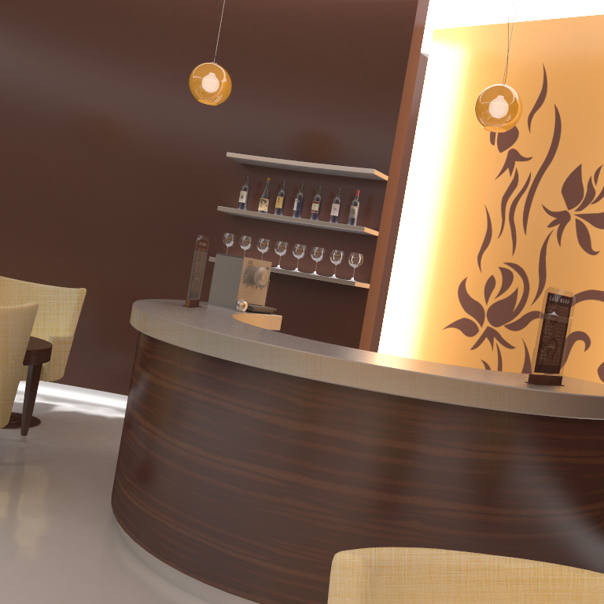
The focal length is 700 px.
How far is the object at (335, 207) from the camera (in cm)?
555.7
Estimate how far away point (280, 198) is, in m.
5.688
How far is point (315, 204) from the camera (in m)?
5.582
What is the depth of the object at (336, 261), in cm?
553.7
